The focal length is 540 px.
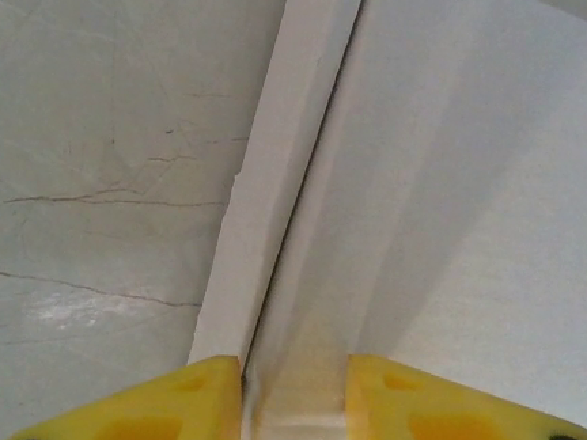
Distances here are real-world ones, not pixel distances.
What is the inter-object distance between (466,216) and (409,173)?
0.016 meters

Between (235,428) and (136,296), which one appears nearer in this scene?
(235,428)

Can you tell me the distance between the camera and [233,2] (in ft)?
0.334

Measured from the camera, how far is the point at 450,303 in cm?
10.3

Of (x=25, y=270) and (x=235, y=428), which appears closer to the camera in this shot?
(x=235, y=428)

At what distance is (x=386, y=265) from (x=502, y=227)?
0.085ft

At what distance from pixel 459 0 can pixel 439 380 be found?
0.061 m

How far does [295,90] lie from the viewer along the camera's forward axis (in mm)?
91

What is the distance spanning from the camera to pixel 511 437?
2.58 inches

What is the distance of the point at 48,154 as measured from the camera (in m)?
0.102

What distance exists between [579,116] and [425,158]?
0.117 ft

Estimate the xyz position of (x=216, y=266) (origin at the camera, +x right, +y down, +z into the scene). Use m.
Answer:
(-0.017, 0.010, 0.118)

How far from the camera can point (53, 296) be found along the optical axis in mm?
113

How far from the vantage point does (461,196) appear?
97 millimetres

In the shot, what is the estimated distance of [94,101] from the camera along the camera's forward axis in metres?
0.101

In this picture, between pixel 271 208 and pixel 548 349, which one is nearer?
pixel 271 208

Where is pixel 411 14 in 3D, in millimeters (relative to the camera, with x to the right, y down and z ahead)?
(19, -33, 83)

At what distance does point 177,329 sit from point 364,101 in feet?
0.237

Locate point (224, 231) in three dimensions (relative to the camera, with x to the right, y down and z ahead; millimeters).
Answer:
(-15, 2, 116)

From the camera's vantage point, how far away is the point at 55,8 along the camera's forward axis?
92 mm

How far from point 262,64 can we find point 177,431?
7.1 cm
